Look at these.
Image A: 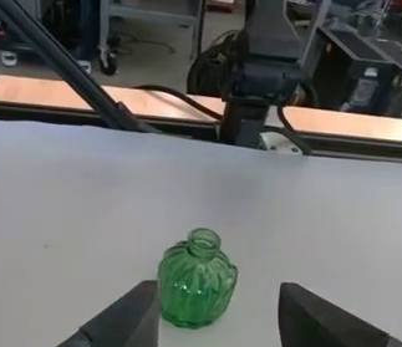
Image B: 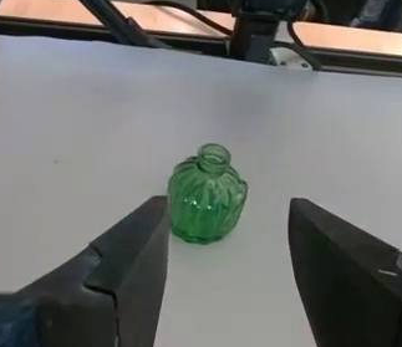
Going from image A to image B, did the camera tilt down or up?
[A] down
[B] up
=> A
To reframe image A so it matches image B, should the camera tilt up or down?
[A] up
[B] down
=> B
